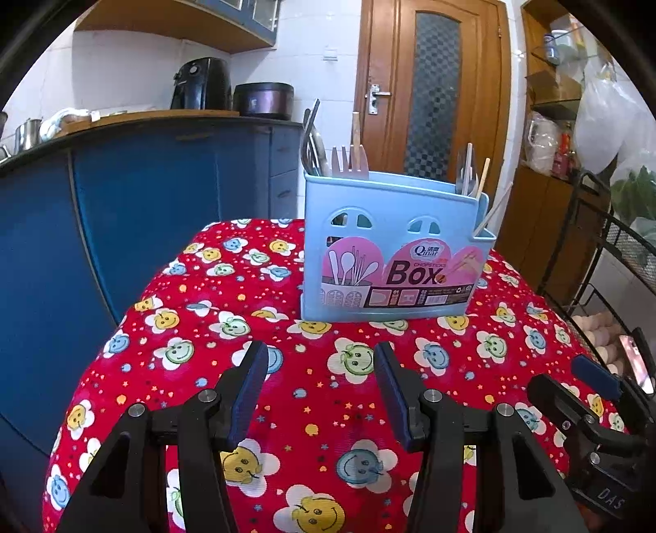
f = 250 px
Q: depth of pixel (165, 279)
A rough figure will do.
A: Approximately 285 mm.
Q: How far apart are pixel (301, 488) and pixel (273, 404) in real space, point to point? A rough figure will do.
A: Approximately 64 mm.
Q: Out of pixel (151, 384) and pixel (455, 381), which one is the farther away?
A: Pixel (455, 381).
